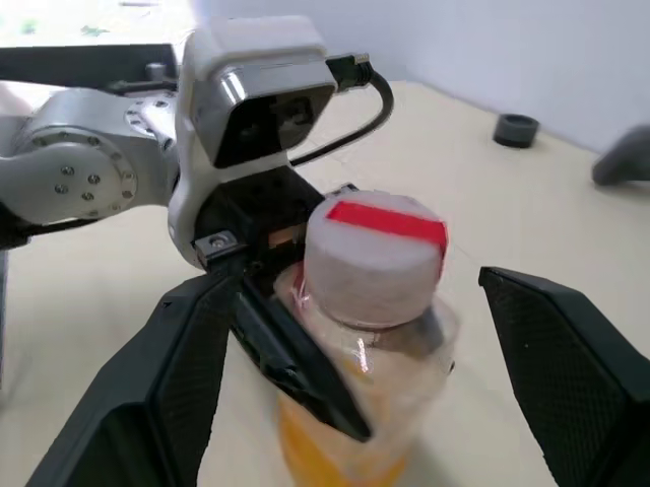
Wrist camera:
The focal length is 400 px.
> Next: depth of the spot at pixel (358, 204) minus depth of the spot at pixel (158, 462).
2.1 inches, approximately.
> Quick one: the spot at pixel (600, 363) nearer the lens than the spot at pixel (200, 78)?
yes
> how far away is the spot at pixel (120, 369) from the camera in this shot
Close to 2.4 inches.
